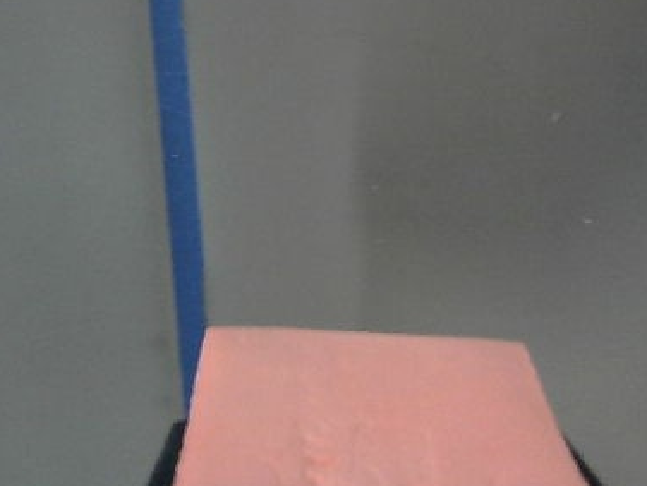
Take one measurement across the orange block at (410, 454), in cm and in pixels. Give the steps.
True span ≈ 5.8 cm
Opposite edges: (182, 454), (568, 454)
Span in pixels = 568 - 182 = 386 px
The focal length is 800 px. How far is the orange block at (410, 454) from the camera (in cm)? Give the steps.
Distance from the camera = focal length · true span / span in pixels = 800 · 5.8 / 386 = 12.0 cm
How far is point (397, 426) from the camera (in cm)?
12.5
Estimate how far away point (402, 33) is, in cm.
23.1
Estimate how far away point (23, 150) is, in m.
0.241
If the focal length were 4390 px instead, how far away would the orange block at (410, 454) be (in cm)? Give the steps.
Distance from the camera = focal length · true span / span in pixels = 4390 · 5.8 / 386 = 66.0 cm
